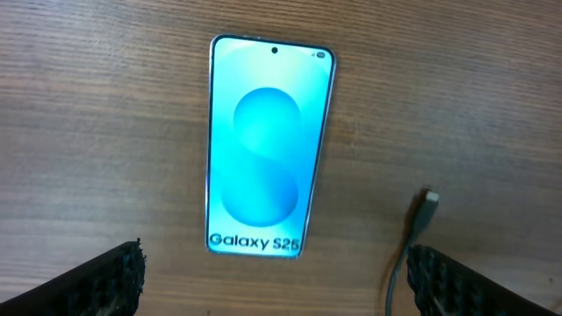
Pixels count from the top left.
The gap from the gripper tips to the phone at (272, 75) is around 0.105 meters.
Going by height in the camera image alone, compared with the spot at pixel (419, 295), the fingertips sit higher.
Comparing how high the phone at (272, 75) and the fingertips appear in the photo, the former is higher.
